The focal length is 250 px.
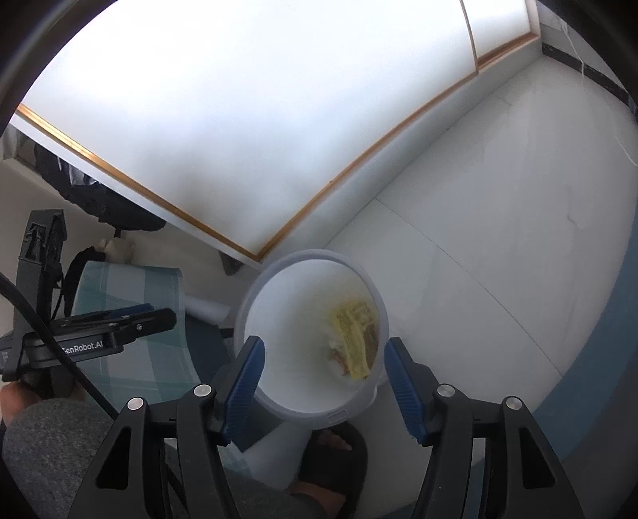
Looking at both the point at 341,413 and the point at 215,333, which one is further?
the point at 215,333

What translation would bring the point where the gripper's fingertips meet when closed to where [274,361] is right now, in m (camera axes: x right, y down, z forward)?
(-0.074, 0.084, 0.206)

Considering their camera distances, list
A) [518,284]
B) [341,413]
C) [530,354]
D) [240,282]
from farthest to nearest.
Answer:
[240,282]
[518,284]
[530,354]
[341,413]

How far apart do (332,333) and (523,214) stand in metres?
0.475

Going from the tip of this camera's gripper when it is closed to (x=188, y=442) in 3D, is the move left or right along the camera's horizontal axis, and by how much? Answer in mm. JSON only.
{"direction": "left", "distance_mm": 38}

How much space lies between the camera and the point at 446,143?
0.518 m

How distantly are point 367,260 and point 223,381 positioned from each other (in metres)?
0.467

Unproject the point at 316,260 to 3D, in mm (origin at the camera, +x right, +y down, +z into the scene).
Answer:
(-10, -20, 297)

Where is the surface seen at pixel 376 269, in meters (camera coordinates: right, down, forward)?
(0.106, -0.017, 0.505)

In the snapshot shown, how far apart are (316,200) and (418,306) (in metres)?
0.279

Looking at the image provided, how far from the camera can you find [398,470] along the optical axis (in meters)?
0.346

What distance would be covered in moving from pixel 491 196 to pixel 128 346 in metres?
0.727

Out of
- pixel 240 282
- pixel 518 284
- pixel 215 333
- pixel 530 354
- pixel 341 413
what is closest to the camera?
pixel 341 413

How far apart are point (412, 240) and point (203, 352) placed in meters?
0.467

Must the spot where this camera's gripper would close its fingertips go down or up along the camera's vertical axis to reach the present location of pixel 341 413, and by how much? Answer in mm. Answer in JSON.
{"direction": "down", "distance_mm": 99}

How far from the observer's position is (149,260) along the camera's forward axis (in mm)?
1103

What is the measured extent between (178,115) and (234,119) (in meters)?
0.081

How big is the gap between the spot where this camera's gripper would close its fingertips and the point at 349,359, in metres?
0.313

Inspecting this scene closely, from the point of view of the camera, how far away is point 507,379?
317mm

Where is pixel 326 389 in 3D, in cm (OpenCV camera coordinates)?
(0.2, 17.9, 36.4)

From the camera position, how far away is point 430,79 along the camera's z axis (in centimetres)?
36.2

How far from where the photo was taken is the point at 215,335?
46.2 cm

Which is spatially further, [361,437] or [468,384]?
[361,437]

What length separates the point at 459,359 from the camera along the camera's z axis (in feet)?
1.225

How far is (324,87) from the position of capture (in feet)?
0.973

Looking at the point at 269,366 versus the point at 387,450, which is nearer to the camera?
the point at 269,366

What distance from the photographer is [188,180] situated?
0.968ft
